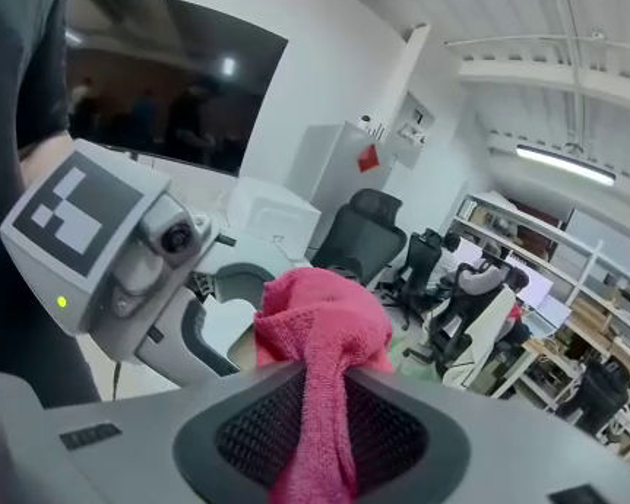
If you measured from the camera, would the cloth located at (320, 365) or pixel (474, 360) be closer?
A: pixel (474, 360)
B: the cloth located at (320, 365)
B
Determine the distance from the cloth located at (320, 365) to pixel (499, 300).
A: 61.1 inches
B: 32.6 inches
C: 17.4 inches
A
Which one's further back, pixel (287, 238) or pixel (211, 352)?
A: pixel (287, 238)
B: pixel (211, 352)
A
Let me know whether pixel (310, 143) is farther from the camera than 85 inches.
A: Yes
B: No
B
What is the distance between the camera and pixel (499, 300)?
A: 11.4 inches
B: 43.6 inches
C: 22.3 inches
B
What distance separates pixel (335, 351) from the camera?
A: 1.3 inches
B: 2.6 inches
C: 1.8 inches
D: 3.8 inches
D
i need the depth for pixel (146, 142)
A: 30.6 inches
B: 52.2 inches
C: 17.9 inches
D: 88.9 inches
A
